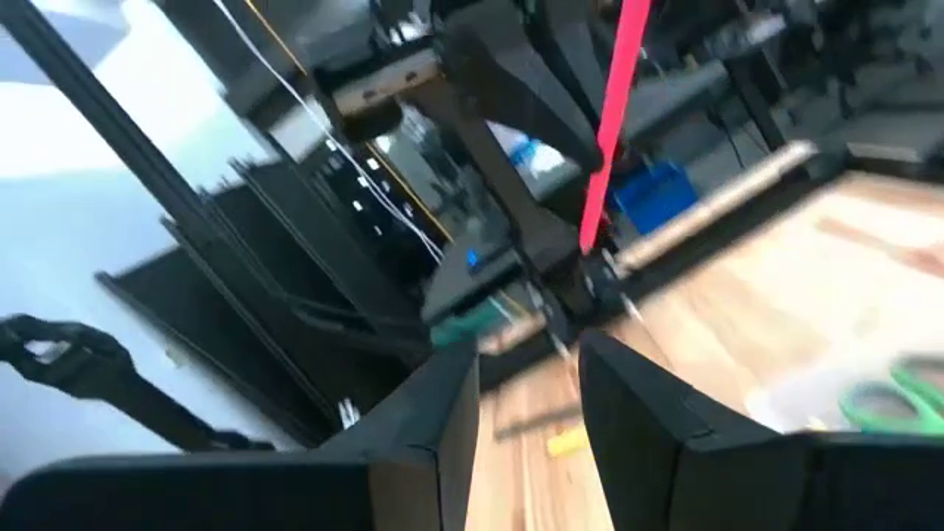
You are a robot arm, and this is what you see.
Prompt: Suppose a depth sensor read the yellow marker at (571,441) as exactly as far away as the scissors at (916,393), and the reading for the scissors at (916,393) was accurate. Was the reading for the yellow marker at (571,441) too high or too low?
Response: too low

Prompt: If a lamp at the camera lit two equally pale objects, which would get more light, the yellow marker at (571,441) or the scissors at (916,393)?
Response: the scissors

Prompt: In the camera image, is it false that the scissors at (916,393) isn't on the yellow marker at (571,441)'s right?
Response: yes

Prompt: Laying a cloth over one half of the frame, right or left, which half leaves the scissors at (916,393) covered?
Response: right

